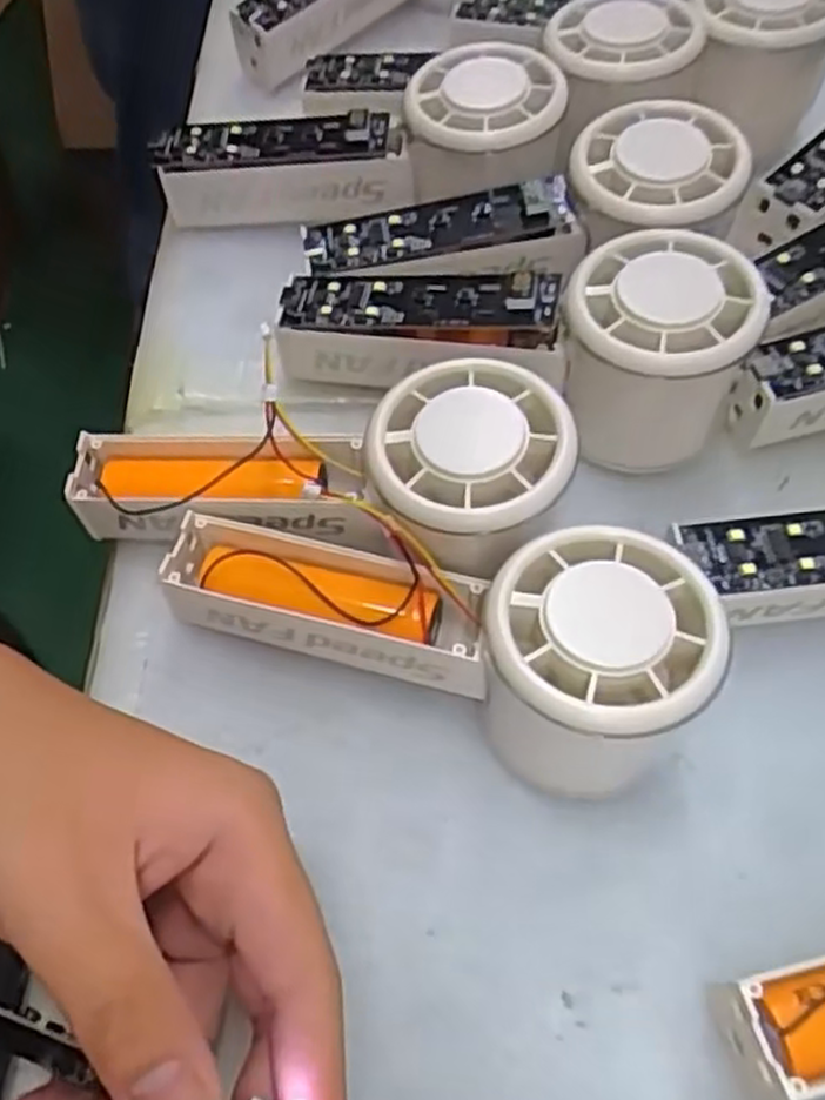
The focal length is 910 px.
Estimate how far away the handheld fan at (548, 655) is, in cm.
26.7
